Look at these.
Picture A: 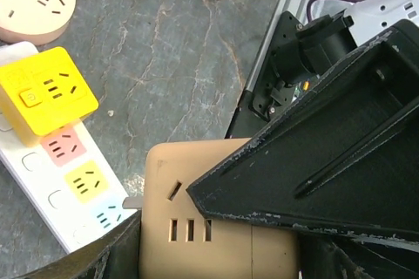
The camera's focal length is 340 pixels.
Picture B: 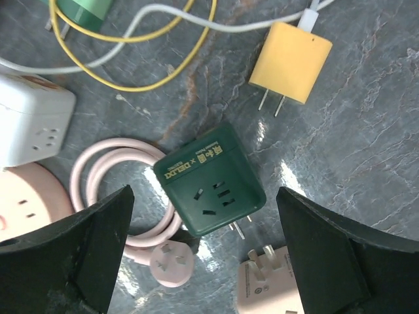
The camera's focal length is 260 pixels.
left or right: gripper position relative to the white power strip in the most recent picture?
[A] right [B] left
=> A
